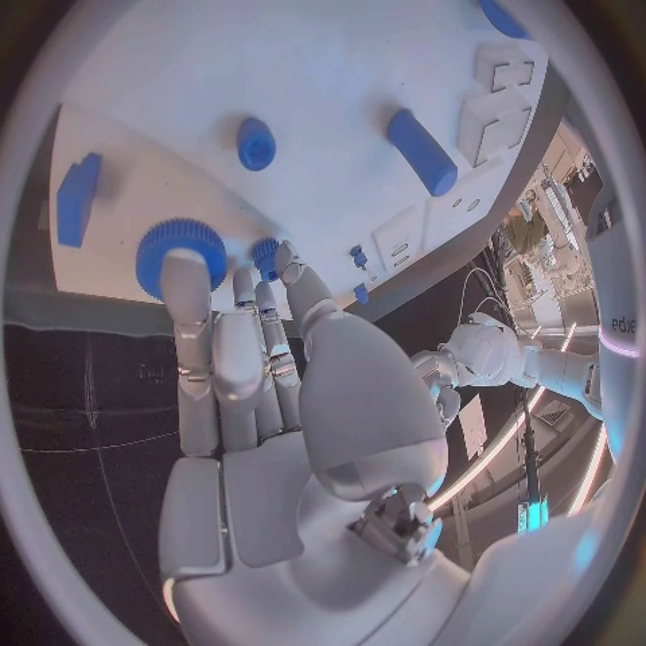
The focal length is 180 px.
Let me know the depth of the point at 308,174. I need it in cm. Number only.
8.0

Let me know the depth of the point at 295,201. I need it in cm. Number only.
9.3

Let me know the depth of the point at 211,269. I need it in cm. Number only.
10.3

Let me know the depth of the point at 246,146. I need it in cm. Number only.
4.7

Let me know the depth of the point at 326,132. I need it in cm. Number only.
6.3

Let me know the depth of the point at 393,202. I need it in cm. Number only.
14.0

